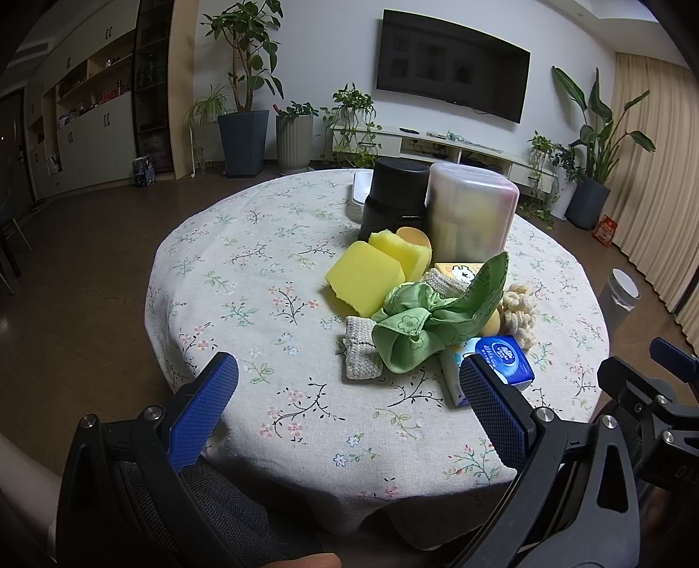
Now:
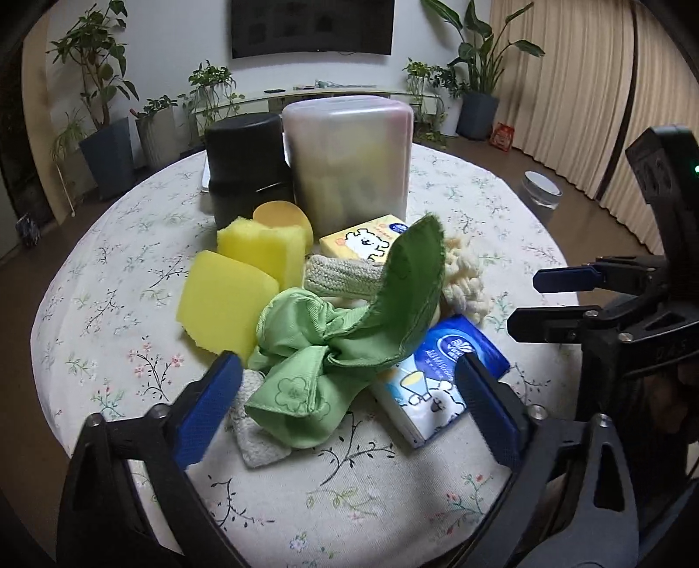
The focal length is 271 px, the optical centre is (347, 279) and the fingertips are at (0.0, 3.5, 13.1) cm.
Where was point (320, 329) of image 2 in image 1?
[430, 304]
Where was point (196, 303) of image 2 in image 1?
[346, 270]
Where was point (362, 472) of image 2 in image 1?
[418, 408]
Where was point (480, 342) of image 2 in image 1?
[520, 357]
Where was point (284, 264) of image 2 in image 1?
[413, 268]
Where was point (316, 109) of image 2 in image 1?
[455, 174]
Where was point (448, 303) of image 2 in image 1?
[506, 324]
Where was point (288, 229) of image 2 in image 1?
[421, 247]
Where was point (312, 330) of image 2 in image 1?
[425, 303]
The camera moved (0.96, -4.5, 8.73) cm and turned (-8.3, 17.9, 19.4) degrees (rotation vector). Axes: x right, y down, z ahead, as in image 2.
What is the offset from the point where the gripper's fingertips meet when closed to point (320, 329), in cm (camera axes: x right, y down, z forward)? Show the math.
In image 1: (430, 304)
Lens distortion: small
With the camera's turn undone = (430, 304) rotated by (8.3, -17.9, -19.4) degrees = (341, 251)
Disparity in y = 251 − 329 = -78 px
Pixels from centre = 251 − 279 = -28 px
Depth = (focal length × move down − pixels from centre × move ahead) / disparity = (271 × (-4.5) − (-28) × 8.73) / (-78) = (-1219.5 − (-244.44)) / (-78) = -975.06 / (-78) = 12.5 cm
Right of the camera = (x − centre x) × depth / focal length = (320 − 347) × 12.5 / 271 = -1.2 cm
Down from the camera = (y − centre y) × depth / focal length = (329 − 279) × 12.5 / 271 = 2.3 cm
Offset = (right, down, depth) − fingertips = (-1.2, 2.3, 12.5) − (0.0, 3.5, 13.1) = (-1.2, -1.2, -0.6) cm
Would closing now pinch that exact spot? maybe
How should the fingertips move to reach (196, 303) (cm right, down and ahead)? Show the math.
In image 1: (346, 270)
Lens distortion: noticeable, but triangulation still works here
With the camera's turn undone = (346, 270) rotated by (8.3, -17.9, -19.4) degrees = (249, 245)
Disparity in y = 245 − 303 = -58 px
Pixels from centre = 245 − 279 = -34 px
Depth = (focal length × move down − pixels from centre × move ahead) / disparity = (271 × (-4.5) − (-34) × 8.73) / (-58) = (-1219.5 − (-296.82)) / (-58) = -922.68 / (-58) = 15.9 cm
Right of the camera ≈ -10.0 cm
Down from the camera ≈ 1.6 cm
Offset = (right, down, depth) − fingertips = (-10.0, 1.6, 15.9) − (0.0, 3.5, 13.1) = (-10.0, -1.9, 2.8) cm
Would closing now pinch that exact spot? no
